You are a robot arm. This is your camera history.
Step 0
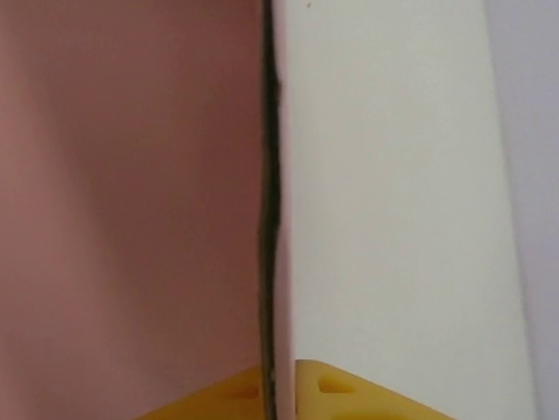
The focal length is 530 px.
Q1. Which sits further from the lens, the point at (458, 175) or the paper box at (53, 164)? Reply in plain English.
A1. The point at (458, 175) lies farther out.

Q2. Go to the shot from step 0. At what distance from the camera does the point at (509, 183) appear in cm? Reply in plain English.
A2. The camera is 47.3 centimeters from the point at (509, 183).

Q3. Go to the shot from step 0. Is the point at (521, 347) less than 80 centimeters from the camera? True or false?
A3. true

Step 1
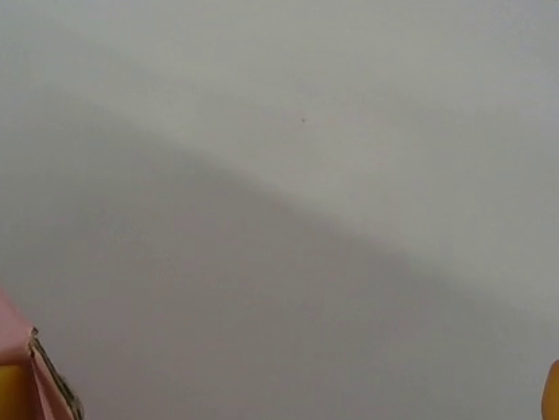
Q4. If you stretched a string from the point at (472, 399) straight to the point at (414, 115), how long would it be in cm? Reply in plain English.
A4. About 18.3 centimeters, straight-line.

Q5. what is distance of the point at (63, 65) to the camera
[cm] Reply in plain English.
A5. Looks like 38.5 centimeters.

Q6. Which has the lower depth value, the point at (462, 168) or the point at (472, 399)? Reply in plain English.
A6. The point at (472, 399), by the look of it.

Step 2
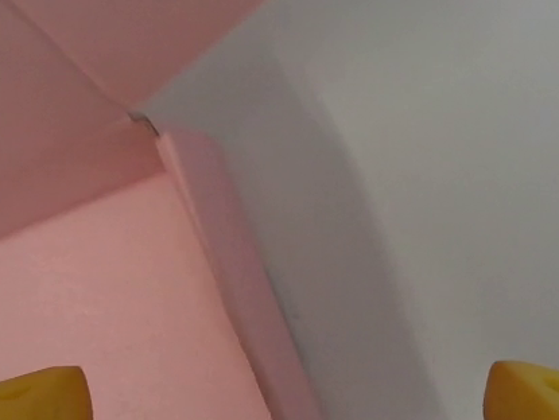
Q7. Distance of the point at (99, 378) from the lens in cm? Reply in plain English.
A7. It's roughly 14.2 centimeters from the lens.

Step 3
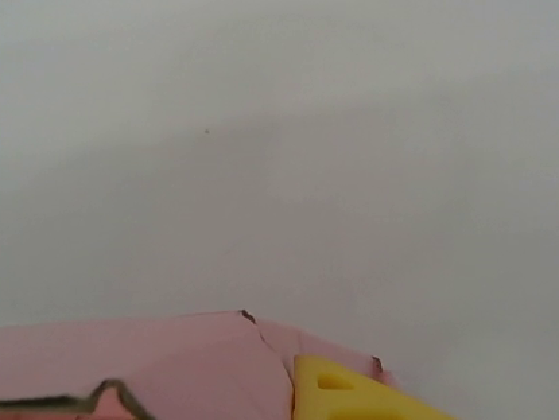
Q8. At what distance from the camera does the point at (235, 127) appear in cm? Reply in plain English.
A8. 28.2 centimeters.

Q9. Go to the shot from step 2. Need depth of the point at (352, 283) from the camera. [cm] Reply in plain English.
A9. 13.2 centimeters from the camera.

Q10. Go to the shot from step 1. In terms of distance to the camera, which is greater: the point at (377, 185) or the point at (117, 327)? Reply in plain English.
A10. The point at (377, 185), by depth.

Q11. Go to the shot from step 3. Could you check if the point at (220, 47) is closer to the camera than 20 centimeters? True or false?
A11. false

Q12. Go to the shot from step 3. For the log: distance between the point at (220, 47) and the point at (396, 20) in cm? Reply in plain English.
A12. roughly 10.5 centimeters

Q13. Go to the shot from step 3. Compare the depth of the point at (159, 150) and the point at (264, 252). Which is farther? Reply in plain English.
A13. The point at (159, 150) is farther.

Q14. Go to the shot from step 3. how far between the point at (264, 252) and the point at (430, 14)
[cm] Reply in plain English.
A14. Just about 15.2 centimeters.

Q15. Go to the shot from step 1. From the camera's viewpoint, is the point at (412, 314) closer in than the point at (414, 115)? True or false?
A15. true

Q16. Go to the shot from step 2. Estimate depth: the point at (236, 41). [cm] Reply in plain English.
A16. I'd estimate 12.9 centimeters.

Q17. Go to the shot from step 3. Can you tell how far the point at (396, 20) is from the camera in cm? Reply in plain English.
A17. It's 27.7 centimeters away.

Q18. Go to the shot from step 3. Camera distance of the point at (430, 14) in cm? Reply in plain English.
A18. Looks like 27.1 centimeters.

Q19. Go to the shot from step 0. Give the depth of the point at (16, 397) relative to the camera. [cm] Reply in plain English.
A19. 17.3 centimeters, roughly.

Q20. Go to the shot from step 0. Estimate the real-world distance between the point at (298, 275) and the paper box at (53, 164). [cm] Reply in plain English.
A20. It's about 14.1 centimeters.

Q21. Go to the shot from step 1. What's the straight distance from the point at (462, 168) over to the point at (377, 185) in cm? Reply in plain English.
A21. It comes to 5.5 centimeters.

